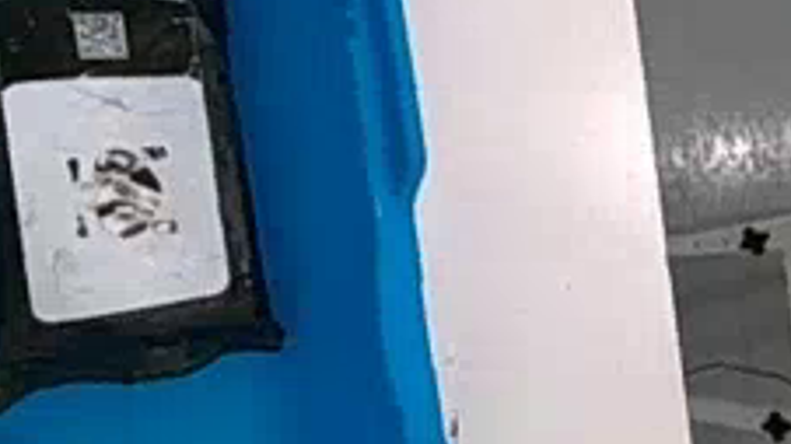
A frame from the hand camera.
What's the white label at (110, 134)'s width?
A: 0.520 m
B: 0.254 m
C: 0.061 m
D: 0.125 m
C
